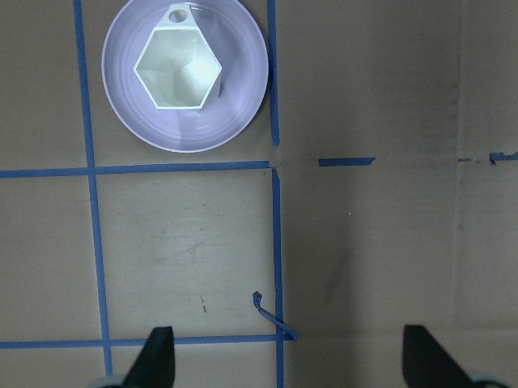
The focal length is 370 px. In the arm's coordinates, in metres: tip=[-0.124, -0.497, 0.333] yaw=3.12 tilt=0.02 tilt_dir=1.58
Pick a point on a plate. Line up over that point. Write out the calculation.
Plate: pixel (231, 31)
Where the gripper would land: (270, 207)
Gap right in the picture ≈ -0.047 m
Gap up in the picture ≈ 0.221 m
Picture right, in the arm's axes = (cos(yaw), sin(yaw)) = (cos(3.12), sin(3.12)) = (-1.000, 0.022)
Picture up, in the arm's axes = (-sin(yaw), cos(yaw)) = (-0.022, -1.000)
Move = gap right * picture right + gap up * picture up = -0.047 * (-1.000, 0.022) + 0.221 * (-0.022, -1.000) = (0.042, -0.222) m
New position = tip + move = (-0.124, -0.497) + (0.042, -0.222) = (-0.082, -0.719) m
Length of the move = sqrt(0.042^2 + (-0.222)^2) = 0.226 m
Already lined up (within 0.02 m)? 0.226 >= 0.02, so no
